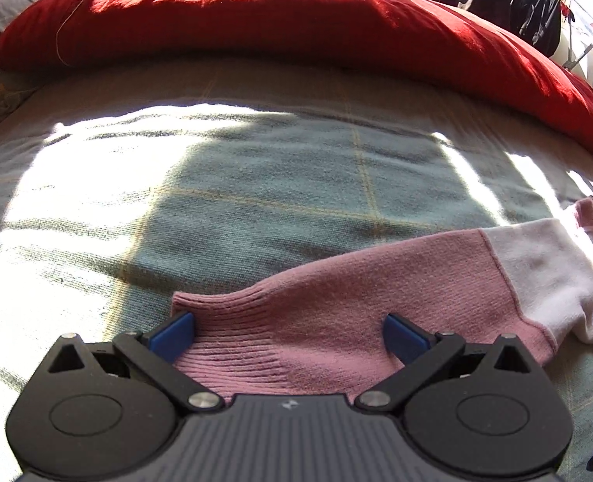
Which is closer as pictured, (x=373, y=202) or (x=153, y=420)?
(x=153, y=420)

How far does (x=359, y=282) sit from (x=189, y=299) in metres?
0.093

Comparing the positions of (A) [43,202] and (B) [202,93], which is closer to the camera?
(A) [43,202]

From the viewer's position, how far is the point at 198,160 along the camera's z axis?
0.215 m

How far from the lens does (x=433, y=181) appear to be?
0.236m

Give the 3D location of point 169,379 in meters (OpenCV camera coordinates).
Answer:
(-0.035, 0.038, 0.068)

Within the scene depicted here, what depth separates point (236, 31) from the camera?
1.042 ft

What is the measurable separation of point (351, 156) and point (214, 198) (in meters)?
0.121

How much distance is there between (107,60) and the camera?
13.22 inches

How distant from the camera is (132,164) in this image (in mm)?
207

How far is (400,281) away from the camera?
164 millimetres

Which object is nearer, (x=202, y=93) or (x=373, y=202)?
(x=373, y=202)

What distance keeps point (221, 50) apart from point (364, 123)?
24.4 centimetres

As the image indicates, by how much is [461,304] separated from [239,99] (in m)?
0.280

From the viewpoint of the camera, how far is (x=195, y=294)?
0.486 feet

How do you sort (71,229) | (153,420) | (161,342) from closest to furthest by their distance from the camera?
(153,420) < (161,342) < (71,229)

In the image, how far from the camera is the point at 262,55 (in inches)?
14.10

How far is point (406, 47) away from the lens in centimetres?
32.8

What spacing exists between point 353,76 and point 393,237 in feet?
0.929

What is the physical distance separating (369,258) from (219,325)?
93 millimetres

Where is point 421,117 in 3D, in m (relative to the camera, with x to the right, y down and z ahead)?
(0.155, -0.152, 0.313)

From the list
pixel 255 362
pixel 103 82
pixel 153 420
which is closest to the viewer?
pixel 153 420

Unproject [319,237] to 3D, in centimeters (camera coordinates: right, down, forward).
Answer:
(1.5, -0.2, 18.2)
